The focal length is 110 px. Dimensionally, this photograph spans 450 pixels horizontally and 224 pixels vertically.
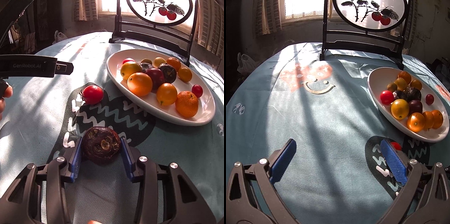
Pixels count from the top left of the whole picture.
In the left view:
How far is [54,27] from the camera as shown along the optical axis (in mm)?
1002

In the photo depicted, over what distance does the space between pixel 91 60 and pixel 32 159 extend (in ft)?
0.896

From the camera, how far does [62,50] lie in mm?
319

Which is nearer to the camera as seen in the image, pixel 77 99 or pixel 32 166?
pixel 32 166

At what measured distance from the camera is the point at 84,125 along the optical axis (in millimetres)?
142

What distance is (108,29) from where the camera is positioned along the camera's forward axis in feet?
3.021

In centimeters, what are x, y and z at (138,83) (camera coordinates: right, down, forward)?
(3.9, -4.1, 14.7)

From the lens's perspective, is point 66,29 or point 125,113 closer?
point 125,113

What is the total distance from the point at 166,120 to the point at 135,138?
4.8 centimetres

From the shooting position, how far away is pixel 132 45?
372mm

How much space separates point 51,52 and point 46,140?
0.360 m

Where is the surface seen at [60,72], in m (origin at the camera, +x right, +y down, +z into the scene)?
(-0.070, -0.054, 0.125)

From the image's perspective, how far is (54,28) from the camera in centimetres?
101.7

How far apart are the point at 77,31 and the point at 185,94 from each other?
152.0 centimetres

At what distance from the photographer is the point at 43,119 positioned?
14.3 cm

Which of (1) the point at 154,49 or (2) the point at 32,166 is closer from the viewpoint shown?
(2) the point at 32,166

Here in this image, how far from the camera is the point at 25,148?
108 mm
